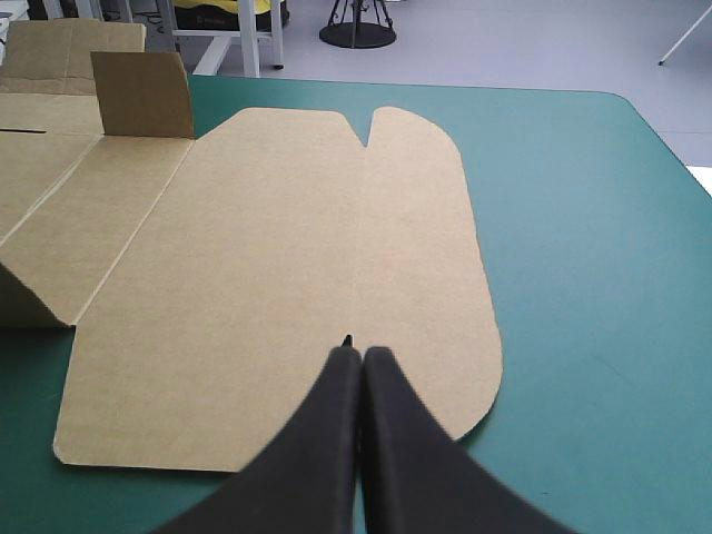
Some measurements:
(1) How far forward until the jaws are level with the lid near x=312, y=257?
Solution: About 286 mm along the axis.
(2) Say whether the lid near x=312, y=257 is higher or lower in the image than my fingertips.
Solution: The lid near x=312, y=257 is higher in the image.
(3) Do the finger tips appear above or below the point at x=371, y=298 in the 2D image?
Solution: In the 2D image, the finger tips are below the point at x=371, y=298.
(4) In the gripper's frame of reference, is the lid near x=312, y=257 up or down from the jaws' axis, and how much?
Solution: Move 87 mm down.
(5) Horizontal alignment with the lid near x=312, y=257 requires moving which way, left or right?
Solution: Left, as far as I can tell.
